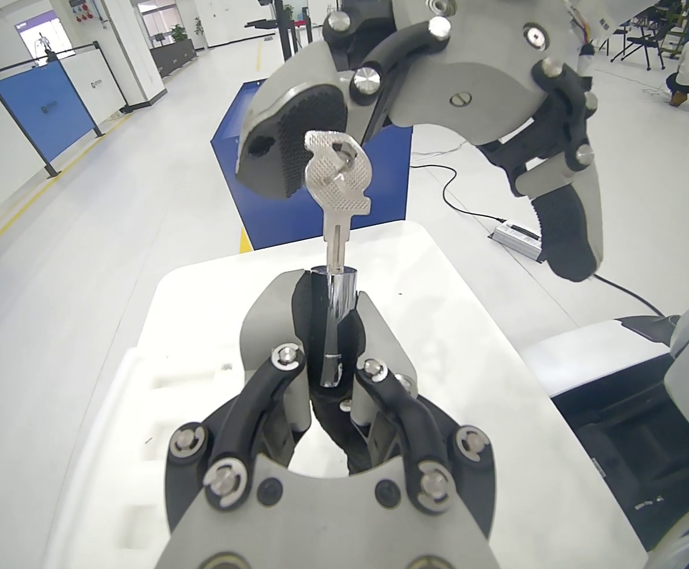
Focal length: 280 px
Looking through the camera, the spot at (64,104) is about 3265 millimeters away.
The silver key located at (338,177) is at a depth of 99 millimeters.
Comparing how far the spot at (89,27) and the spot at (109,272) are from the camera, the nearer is the spot at (109,272).
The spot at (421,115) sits 126 millimeters from the camera.
